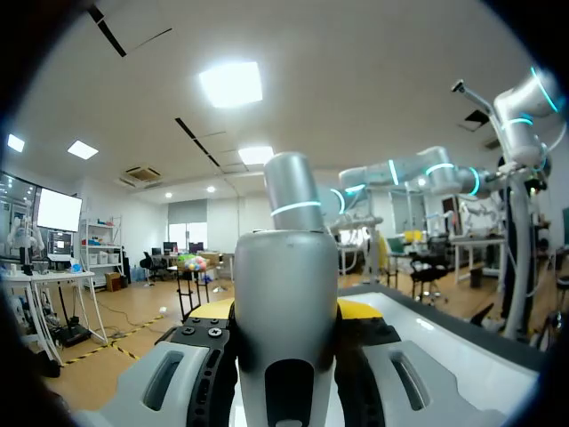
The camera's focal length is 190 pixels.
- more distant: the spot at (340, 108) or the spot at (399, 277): the spot at (399, 277)
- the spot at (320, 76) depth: 1.6 meters
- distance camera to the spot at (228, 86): 1.5 meters
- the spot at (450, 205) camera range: 4.3 meters
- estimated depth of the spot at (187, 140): 2.4 meters
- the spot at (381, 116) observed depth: 2.2 meters
